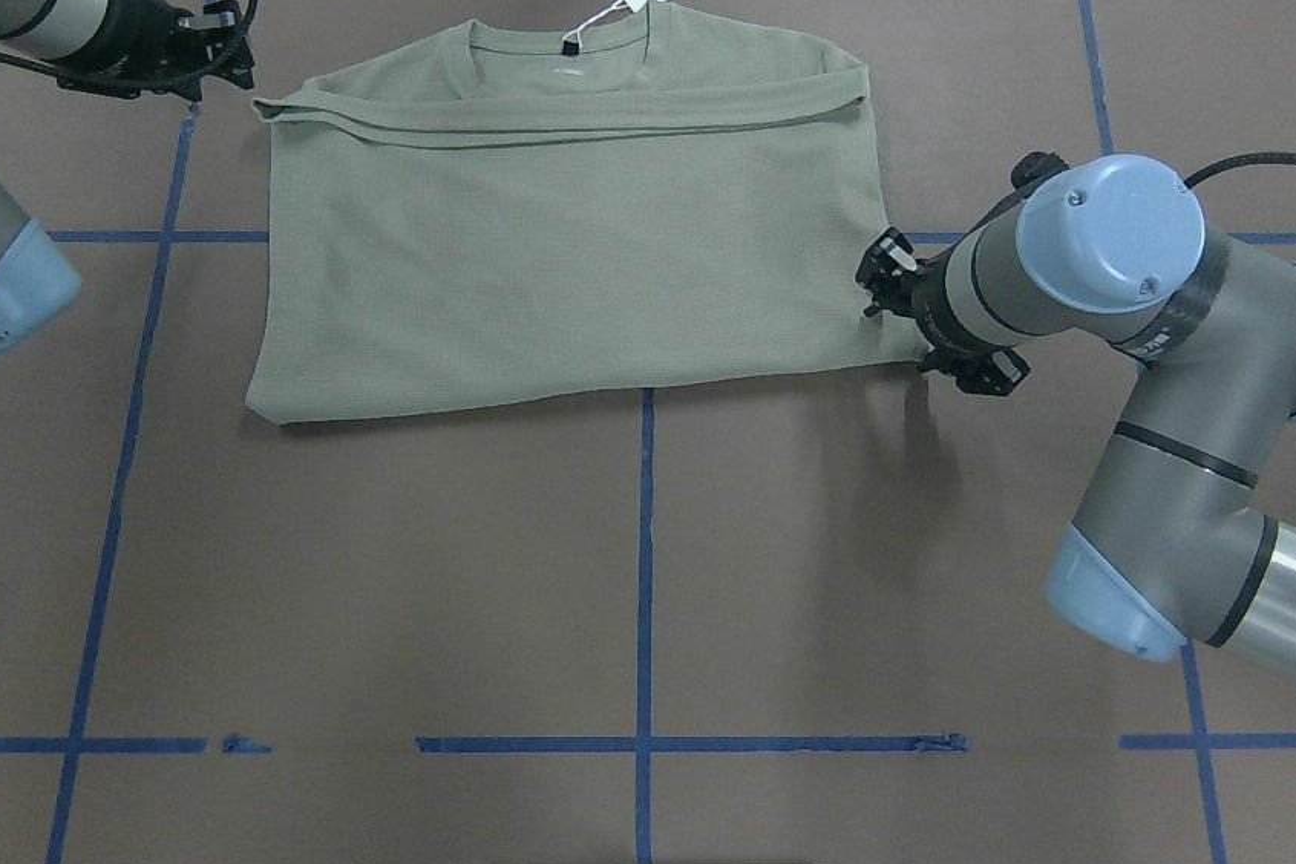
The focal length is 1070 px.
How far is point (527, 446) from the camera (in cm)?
83.2
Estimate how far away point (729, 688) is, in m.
0.77
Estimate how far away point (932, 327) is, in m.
0.69
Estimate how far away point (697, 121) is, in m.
0.93
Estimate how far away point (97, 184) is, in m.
0.91
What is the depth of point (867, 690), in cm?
76.9
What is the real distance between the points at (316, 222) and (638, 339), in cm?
28.7
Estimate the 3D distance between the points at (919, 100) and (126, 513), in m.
0.74
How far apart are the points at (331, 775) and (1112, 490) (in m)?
0.55
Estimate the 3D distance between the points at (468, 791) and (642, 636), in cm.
16.0
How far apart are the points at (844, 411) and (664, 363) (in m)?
0.15
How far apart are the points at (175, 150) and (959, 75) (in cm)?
69.3
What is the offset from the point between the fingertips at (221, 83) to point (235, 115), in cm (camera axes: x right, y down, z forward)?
-3.9, -0.4, 12.0
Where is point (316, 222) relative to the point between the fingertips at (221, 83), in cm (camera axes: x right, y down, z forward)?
4.8, 9.6, 7.2
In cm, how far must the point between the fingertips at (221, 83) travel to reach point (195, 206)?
13.1
